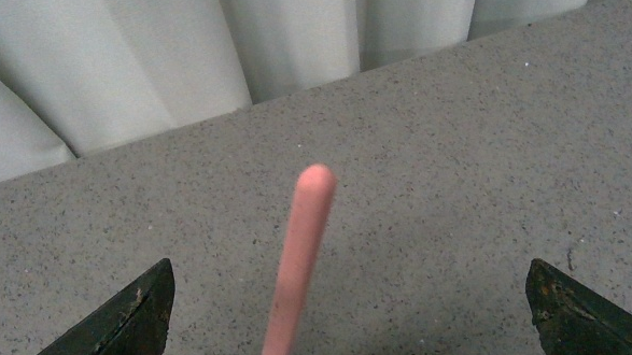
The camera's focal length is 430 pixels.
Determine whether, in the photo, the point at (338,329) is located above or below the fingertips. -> below
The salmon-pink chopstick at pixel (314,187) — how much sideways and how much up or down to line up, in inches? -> left by 0.2 inches; up by 1.0 inches
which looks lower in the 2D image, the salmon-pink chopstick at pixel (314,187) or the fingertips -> the fingertips
